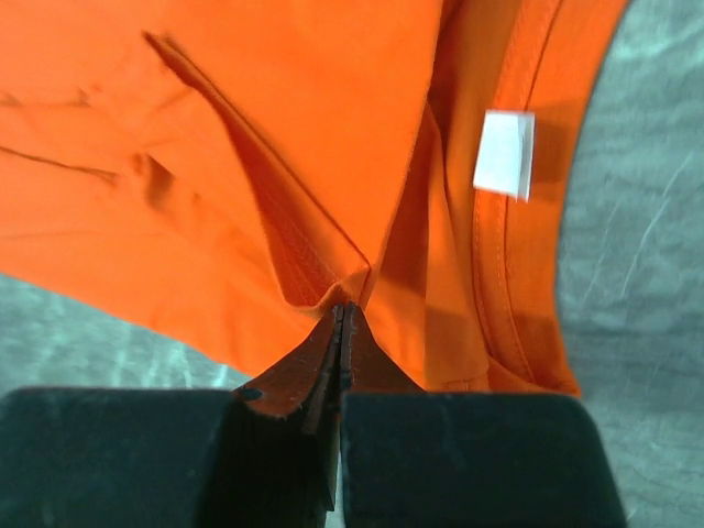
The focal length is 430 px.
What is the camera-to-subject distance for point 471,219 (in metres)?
0.160

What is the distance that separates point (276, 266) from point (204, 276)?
0.224 ft

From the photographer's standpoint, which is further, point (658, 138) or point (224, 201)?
point (224, 201)

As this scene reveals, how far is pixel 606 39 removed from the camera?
0.434 ft

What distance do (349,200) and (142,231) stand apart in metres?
0.131

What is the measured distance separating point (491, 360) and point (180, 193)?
6.62 inches

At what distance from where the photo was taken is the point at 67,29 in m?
0.233

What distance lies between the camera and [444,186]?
0.160 m

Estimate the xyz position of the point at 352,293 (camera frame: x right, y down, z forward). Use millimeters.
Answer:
(-3, 12, 165)

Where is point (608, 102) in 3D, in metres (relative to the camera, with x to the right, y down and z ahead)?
(0.079, -0.051, 0.137)

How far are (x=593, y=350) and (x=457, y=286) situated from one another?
5.3cm

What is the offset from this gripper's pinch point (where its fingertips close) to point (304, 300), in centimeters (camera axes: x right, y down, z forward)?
(-1.8, -0.3, 2.7)

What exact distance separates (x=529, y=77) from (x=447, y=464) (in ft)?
0.470

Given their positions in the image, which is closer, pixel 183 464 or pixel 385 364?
pixel 183 464

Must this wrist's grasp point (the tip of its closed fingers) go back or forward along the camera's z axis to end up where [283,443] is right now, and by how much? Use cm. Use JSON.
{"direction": "back", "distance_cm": 10.1}

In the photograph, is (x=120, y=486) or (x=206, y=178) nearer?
(x=120, y=486)

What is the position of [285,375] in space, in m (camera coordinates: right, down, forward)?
(-0.015, 0.023, 0.087)

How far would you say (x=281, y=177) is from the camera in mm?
188

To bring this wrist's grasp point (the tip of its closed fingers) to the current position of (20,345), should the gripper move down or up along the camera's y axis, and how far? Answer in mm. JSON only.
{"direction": "down", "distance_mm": 52}

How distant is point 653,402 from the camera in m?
0.147

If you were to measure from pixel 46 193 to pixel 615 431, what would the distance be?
33.1 centimetres

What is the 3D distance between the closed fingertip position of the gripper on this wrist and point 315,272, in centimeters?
3.9

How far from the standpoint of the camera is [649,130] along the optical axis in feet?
0.437

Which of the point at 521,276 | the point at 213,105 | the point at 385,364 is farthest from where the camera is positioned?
the point at 213,105

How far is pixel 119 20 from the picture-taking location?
0.699ft

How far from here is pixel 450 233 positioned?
0.157m

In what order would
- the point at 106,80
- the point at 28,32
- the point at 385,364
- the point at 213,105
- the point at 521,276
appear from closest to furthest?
the point at 385,364, the point at 521,276, the point at 213,105, the point at 106,80, the point at 28,32
